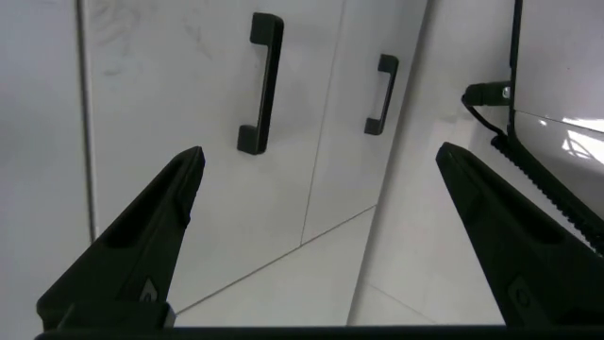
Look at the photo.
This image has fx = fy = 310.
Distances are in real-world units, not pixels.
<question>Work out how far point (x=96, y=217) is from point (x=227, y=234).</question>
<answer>About 0.098 metres apart.</answer>
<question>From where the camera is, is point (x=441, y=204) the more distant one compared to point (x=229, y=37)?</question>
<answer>Yes</answer>
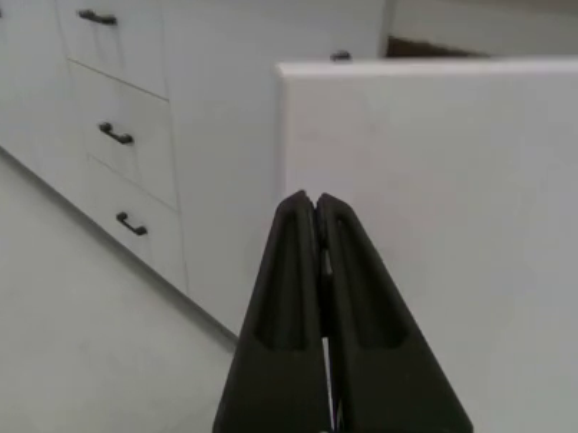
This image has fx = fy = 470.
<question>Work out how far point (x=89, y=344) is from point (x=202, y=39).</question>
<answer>About 0.657 metres apart.</answer>
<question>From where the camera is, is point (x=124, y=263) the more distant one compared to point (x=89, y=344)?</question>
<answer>Yes</answer>
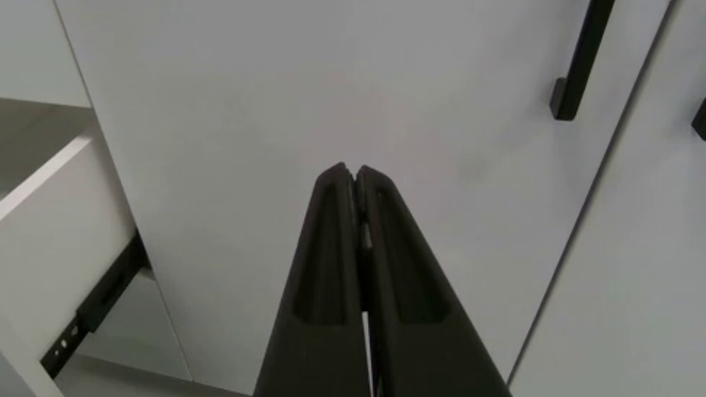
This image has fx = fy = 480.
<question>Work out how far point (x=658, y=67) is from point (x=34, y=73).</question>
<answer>About 0.435 metres apart.</answer>
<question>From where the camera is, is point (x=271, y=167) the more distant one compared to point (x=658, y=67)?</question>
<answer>Yes</answer>
